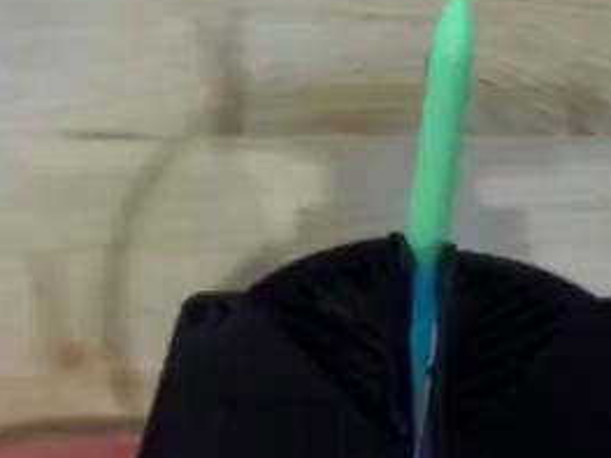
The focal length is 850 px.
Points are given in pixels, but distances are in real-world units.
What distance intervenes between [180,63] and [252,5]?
0.118 feet

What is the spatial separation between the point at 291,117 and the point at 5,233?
4.50 inches

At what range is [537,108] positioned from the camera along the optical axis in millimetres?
339

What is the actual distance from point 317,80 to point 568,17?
107 millimetres

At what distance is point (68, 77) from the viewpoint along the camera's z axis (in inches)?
13.11

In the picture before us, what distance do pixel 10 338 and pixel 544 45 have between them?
0.237 meters

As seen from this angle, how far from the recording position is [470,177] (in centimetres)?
33.9

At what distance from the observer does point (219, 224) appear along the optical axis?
1.103ft

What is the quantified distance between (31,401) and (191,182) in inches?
3.93

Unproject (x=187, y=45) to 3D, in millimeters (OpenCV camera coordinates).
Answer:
(-45, -71, 334)

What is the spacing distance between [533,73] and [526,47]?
0.43 inches

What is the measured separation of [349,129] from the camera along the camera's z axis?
337 mm

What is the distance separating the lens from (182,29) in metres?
0.334

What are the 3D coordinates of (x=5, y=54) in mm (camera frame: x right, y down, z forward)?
(-111, -66, 332)

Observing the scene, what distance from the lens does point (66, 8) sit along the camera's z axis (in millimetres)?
332

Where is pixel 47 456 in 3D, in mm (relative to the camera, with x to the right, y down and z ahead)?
(-87, 77, 308)

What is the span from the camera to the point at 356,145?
0.337 metres

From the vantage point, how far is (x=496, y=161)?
0.339 meters
